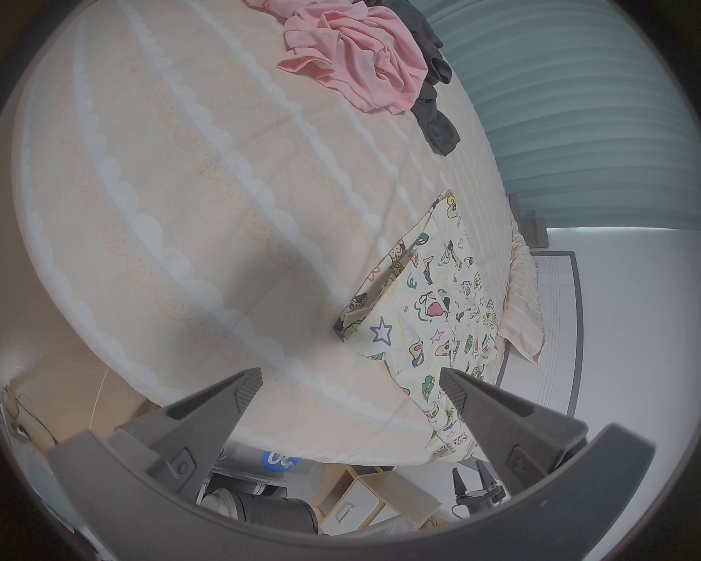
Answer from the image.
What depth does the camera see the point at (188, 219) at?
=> Maybe 9.7 centimeters.
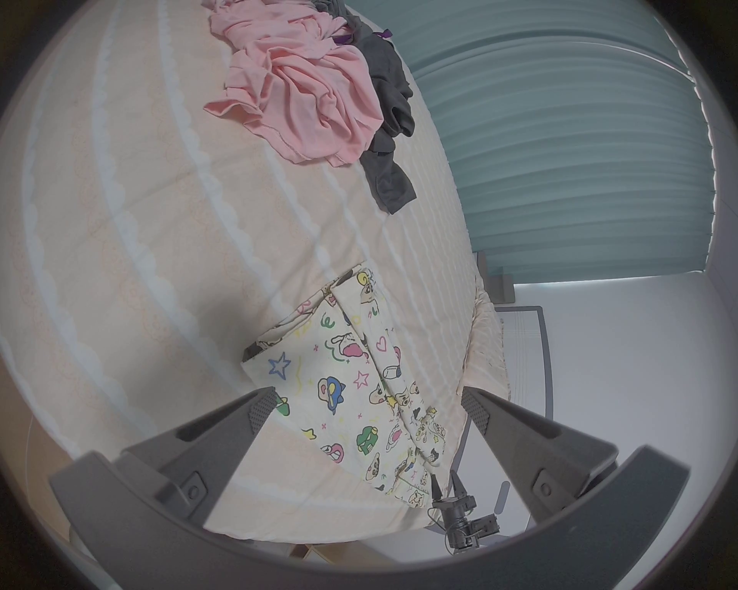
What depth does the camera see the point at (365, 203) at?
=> Maybe 30.1 centimeters.
